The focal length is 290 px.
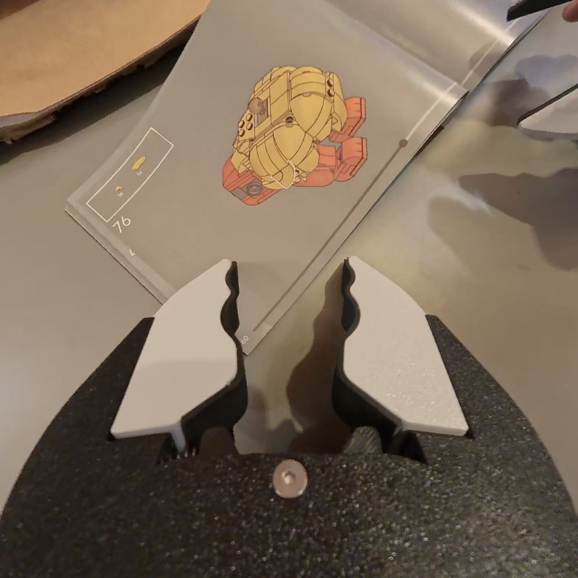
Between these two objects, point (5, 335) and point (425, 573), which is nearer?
point (425, 573)

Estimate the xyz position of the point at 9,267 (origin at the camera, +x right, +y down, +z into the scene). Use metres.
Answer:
(-0.149, -0.012, 0.155)

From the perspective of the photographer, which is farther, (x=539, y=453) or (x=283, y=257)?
(x=283, y=257)

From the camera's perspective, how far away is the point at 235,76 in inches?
5.67

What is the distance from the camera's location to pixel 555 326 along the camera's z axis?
136 millimetres

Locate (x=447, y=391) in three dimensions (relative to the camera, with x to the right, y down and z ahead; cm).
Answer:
(3.8, 2.4, 6.9)

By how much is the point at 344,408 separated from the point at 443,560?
0.035m

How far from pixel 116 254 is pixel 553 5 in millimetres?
224

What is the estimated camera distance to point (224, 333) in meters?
0.086

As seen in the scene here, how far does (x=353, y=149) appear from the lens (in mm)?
132

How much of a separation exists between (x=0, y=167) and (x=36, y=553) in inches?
8.12

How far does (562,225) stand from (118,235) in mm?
230

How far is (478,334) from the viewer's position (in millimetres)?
137

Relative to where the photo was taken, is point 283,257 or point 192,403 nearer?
point 192,403

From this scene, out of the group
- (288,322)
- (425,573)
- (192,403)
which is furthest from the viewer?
(288,322)

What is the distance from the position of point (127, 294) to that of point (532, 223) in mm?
210

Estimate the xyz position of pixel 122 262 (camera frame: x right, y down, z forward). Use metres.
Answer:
(-0.087, -0.014, 0.152)

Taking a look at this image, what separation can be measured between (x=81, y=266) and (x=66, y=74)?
0.121m

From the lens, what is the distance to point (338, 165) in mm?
134

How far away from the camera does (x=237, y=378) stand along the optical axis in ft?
0.238

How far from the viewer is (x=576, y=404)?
0.130m

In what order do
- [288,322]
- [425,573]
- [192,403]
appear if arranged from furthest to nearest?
[288,322]
[192,403]
[425,573]

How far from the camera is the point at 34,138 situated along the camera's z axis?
16.8cm
